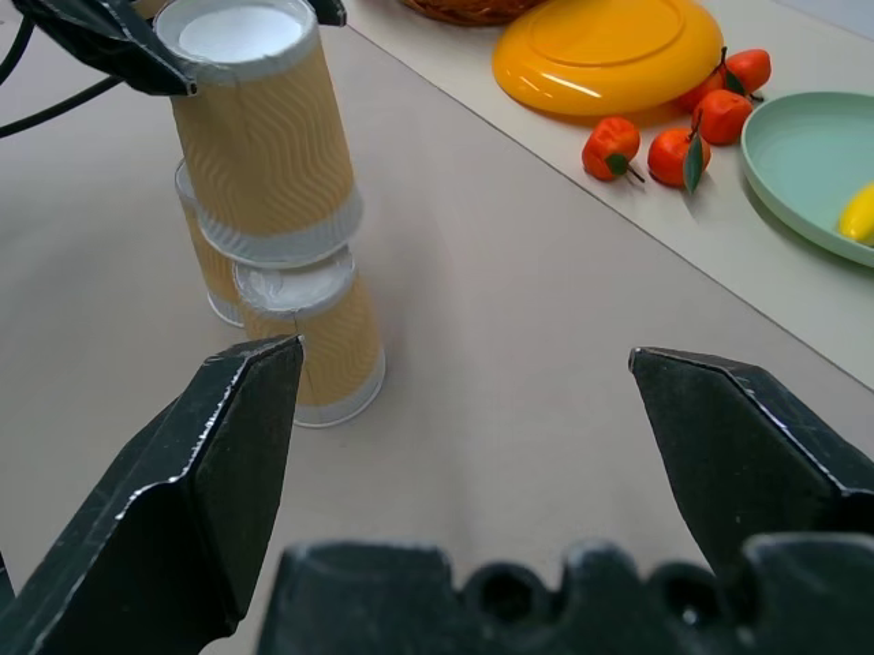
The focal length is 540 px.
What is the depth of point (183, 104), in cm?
17.7
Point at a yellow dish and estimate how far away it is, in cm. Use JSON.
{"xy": [578, 57], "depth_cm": 43.0}
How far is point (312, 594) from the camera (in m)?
0.047
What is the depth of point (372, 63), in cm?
50.0
